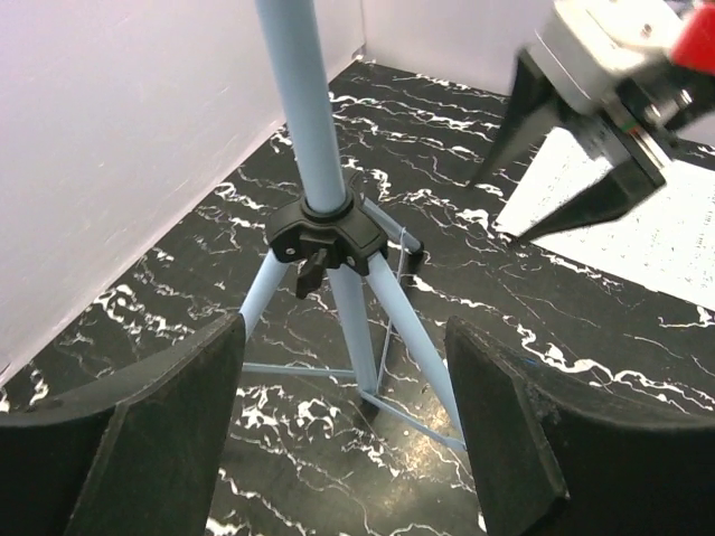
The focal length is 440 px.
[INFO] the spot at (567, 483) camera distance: 0.07 m
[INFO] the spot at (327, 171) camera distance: 0.19 m
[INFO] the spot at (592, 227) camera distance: 0.53 m
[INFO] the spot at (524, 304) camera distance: 0.48 m
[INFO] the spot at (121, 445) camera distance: 0.07 m
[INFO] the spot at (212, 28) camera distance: 0.55 m
